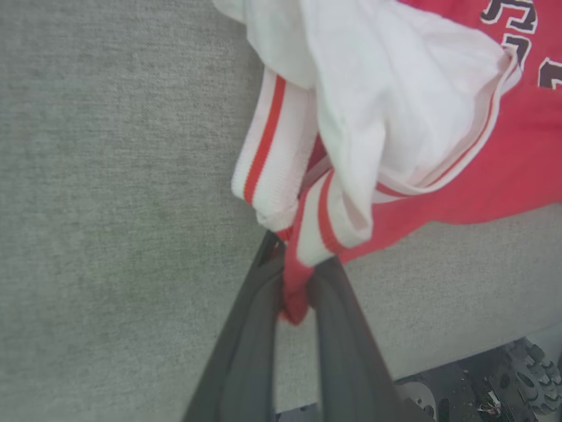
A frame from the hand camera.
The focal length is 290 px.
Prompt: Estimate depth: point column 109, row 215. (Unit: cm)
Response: About 12.1 centimetres.

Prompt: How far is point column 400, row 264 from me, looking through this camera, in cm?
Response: 15.7 centimetres or so.

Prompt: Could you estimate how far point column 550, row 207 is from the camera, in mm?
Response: Maybe 178 millimetres.

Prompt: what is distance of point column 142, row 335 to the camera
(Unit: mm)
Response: 130 millimetres.

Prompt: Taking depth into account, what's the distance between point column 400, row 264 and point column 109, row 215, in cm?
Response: roughly 14.3 centimetres

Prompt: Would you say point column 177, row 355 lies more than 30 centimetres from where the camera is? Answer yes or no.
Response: no

